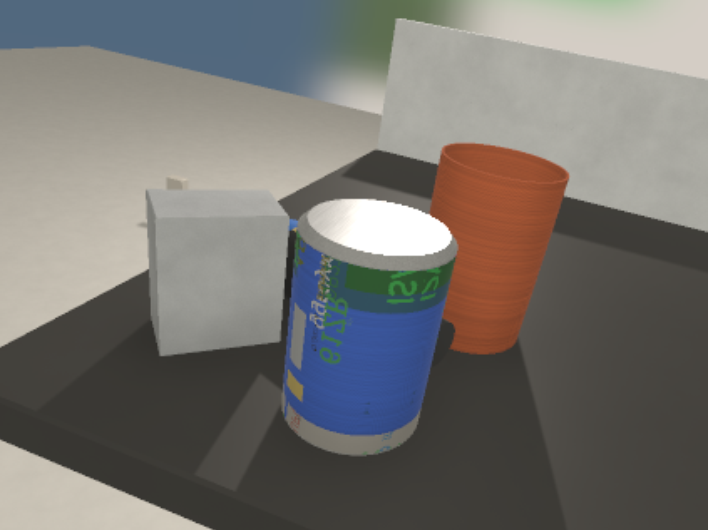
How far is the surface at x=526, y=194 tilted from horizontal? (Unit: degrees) 90 deg
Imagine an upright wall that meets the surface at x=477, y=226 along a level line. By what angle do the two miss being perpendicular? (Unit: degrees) 89 deg
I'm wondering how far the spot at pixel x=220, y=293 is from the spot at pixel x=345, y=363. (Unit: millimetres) 109 mm
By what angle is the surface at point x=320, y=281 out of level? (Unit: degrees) 90 deg
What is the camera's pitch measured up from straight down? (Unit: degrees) 65 deg
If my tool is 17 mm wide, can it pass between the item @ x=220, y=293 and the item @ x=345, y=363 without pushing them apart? yes
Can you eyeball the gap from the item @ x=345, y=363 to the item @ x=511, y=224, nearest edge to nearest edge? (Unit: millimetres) 60 mm
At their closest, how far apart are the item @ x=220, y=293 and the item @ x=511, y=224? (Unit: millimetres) 96 mm
